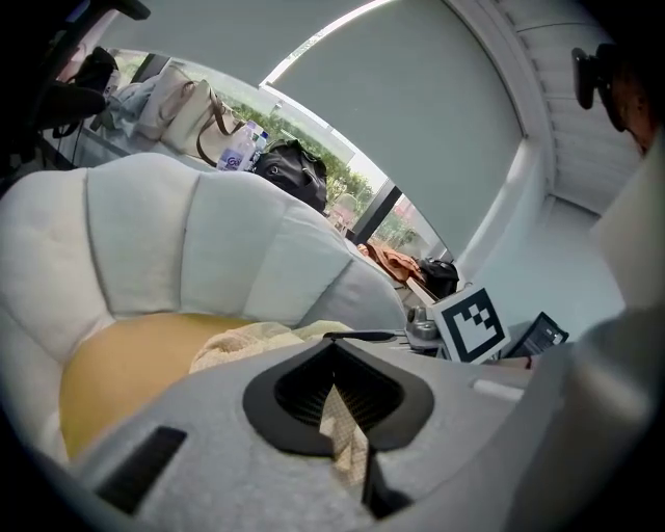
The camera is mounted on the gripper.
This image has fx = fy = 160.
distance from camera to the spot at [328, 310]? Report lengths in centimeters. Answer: Approximately 35.5cm.
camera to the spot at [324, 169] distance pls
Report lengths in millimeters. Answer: Depth: 783mm.
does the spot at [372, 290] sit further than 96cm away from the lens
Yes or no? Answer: No
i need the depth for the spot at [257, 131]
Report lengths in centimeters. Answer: Maybe 44.4cm.
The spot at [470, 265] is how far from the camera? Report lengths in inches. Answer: Around 42.7in.
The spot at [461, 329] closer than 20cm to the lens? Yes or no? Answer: Yes
